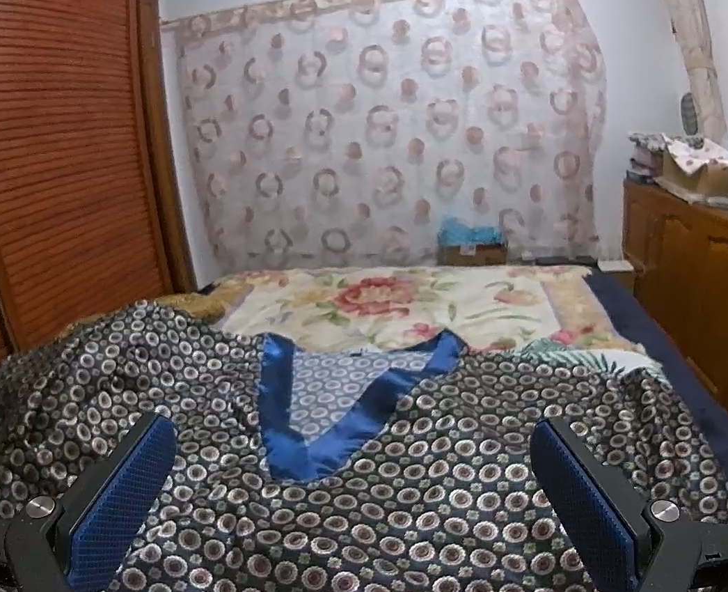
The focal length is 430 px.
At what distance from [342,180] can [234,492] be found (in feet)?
6.769

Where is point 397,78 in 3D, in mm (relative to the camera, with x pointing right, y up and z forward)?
(173, 1102, 1976)

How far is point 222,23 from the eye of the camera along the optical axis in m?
1.962

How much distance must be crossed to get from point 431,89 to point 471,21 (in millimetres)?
434

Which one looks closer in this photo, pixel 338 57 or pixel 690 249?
pixel 690 249

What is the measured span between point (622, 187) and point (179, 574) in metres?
2.452

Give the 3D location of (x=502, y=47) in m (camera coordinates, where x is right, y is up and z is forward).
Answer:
(0.707, 1.246, 1.821)

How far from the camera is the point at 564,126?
6.215 feet

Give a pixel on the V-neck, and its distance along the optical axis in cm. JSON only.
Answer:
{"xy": [311, 452], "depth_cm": 32.4}

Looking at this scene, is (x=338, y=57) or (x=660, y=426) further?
(x=338, y=57)

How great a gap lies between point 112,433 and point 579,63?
236.6 cm

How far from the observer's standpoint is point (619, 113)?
1836mm

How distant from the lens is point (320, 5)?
1872mm

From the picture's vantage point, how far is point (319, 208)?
2272 mm

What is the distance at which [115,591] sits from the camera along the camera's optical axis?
0.621 ft

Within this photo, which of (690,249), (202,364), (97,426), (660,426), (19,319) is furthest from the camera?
(690,249)

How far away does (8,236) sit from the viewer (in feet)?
2.472

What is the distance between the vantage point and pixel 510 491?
0.256 m
